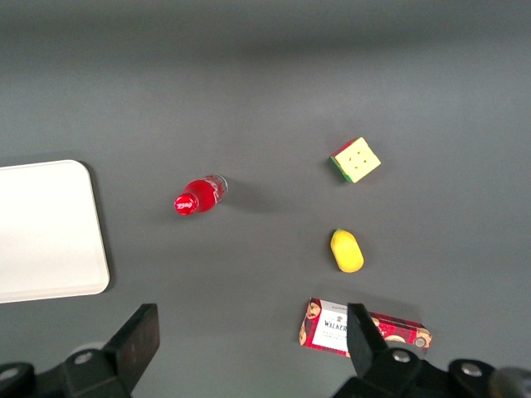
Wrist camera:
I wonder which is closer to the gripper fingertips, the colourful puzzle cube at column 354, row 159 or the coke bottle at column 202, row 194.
coke bottle
